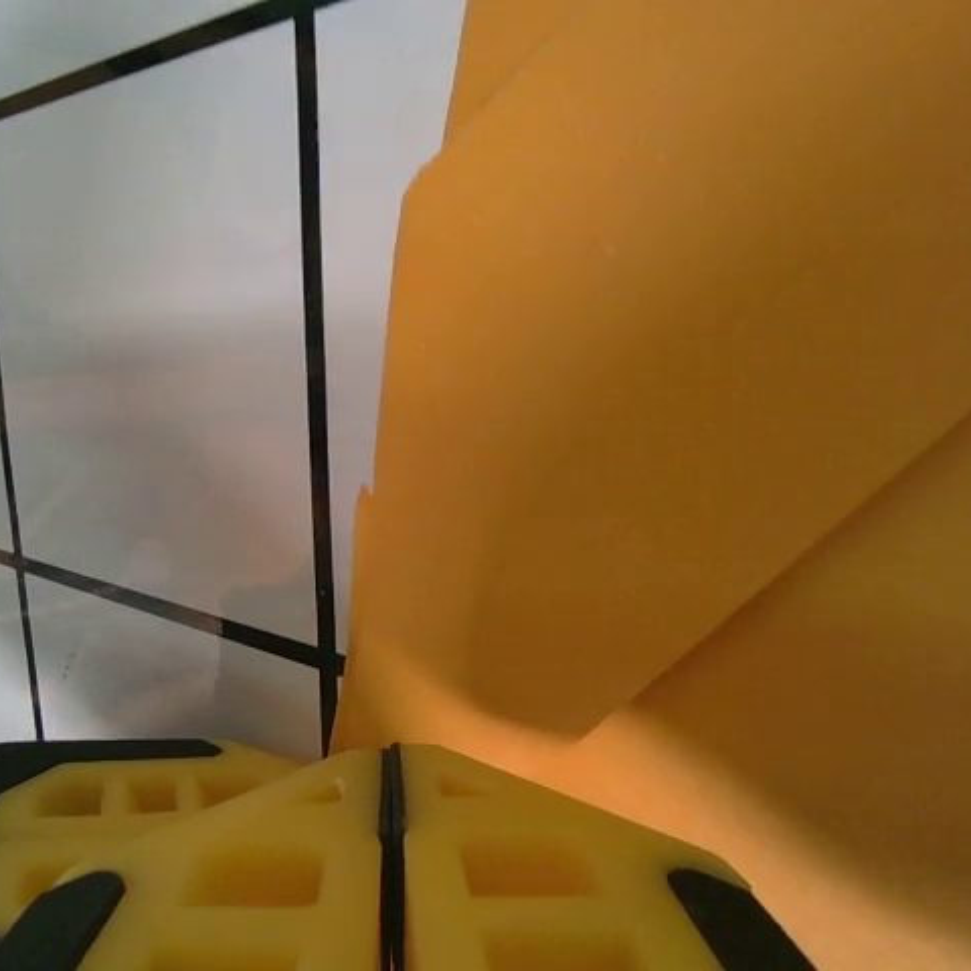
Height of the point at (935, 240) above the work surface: 0cm
